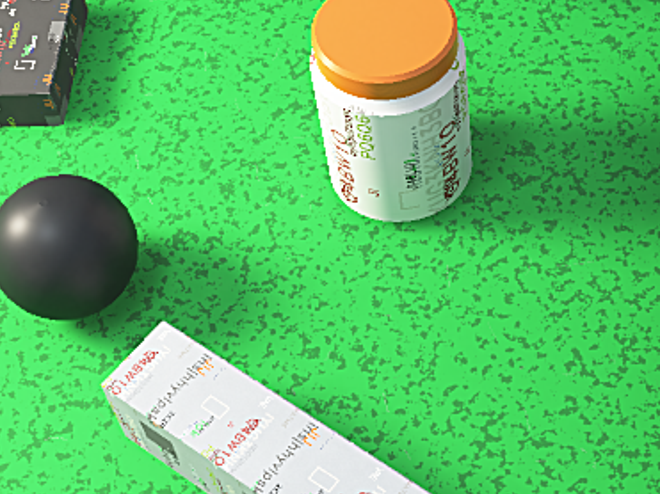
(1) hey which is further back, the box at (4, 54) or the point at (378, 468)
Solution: the box at (4, 54)
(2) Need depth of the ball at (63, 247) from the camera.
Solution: 24.5 inches
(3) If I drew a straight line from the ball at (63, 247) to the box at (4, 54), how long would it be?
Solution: 6.5 inches
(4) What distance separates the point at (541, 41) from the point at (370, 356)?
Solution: 8.2 inches
